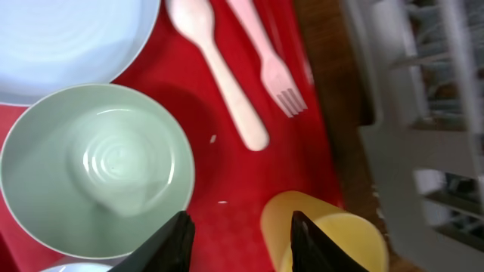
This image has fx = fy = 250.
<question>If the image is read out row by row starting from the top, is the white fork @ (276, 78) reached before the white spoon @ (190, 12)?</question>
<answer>no</answer>
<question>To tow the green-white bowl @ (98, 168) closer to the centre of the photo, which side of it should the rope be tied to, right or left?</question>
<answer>right</answer>
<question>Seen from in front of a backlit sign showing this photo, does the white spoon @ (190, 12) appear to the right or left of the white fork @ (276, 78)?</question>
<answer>left</answer>
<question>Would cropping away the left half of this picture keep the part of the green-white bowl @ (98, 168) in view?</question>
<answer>no</answer>
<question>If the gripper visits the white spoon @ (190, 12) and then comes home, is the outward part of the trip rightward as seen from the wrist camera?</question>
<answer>no</answer>
